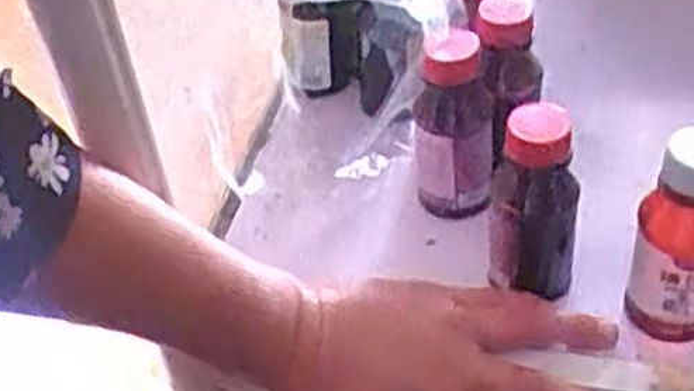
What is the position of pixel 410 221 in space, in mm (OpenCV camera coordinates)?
(34, 14, 561)

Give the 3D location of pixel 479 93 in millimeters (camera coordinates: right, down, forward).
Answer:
(70, -54, 542)

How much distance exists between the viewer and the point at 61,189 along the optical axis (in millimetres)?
384

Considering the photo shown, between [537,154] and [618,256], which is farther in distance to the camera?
[618,256]

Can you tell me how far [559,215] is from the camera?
0.49m

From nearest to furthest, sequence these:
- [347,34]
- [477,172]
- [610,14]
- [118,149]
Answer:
[118,149] < [477,172] < [347,34] < [610,14]

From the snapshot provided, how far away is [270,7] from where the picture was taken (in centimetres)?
63.1

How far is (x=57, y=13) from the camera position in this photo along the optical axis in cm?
39.8

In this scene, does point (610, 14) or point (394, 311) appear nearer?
point (394, 311)

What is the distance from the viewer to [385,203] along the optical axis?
1.851 feet

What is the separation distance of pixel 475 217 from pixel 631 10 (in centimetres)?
53.7

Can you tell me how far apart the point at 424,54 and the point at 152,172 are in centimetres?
15.9

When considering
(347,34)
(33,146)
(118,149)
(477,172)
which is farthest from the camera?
(347,34)

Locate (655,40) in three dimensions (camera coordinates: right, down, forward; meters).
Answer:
(0.312, -0.158, 1.044)

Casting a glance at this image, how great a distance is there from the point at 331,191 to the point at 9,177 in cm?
23.7

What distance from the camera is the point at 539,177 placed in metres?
0.47

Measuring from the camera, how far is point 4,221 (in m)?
0.37

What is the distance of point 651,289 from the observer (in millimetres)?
475

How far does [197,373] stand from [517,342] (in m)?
0.18

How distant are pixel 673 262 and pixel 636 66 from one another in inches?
27.13

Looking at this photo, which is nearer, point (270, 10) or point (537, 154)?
point (537, 154)

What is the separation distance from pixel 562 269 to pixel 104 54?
24.4 cm

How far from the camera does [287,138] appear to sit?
0.61 metres
